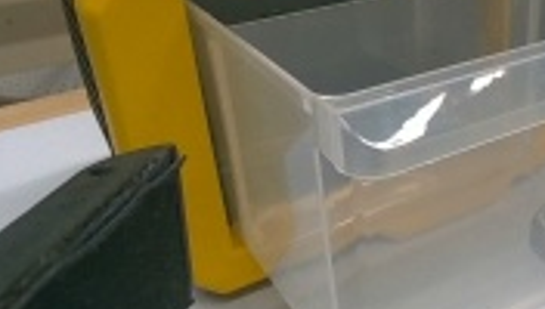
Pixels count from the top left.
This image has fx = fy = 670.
Checking: how far is the spot at (x=32, y=44) from my camera right now, in centimetres?
About 129.4 cm from the camera.
Checking: how far is the spot at (x=326, y=183) from my camera right now, in centimetres?
About 14.6 cm from the camera.
Checking: how far is the spot at (x=500, y=171) from my camera right now, in centimetres?
About 16.3 cm from the camera.
